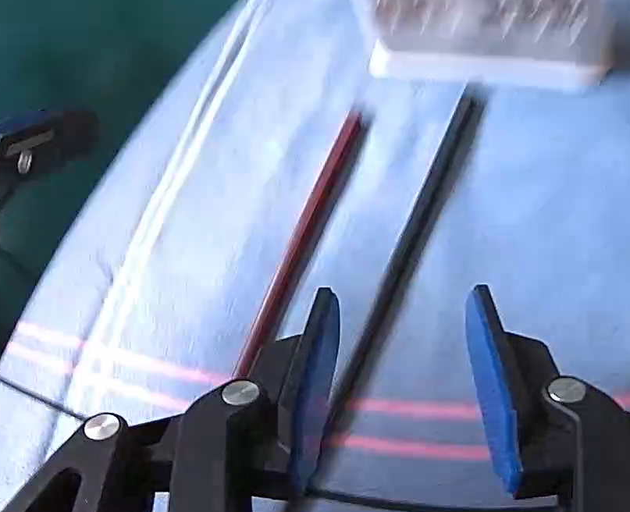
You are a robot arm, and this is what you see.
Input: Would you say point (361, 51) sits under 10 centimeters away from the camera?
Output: no
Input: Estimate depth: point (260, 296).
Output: 21 centimeters from the camera.
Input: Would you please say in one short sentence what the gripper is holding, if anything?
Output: The gripper isn't holding anything.
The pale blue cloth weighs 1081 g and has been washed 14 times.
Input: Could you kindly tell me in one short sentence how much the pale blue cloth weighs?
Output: The pale blue cloth weighs 1081 g.
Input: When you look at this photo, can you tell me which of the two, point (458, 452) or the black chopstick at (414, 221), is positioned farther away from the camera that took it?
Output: The black chopstick at (414, 221).
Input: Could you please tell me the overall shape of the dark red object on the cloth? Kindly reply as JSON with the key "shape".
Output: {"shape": "long, thin and straight"}
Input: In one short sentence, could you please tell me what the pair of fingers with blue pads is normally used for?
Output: They are normally used for grasping and picking up objects.
